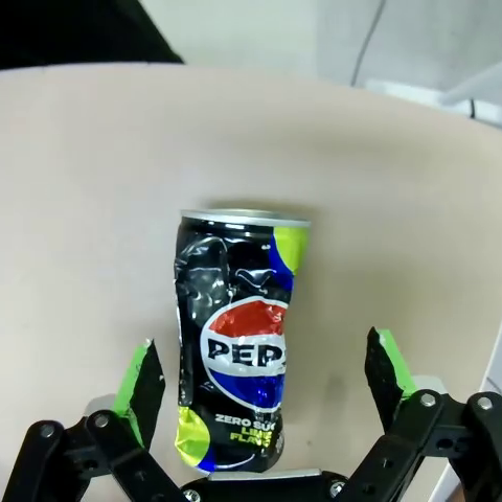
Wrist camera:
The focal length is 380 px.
Is the Pepsi logo thinner than 53 millimeters in width? True or false?
Answer: true
What 3D move in camera directions (left/right, up/down, forward/back) takes the Pepsi logo located at (242, 340) to the position of the Pepsi can located at (237, 261)? Roughly is fine.
Answer: 1 millimeter left, 29 millimeters up and 5 millimeters back
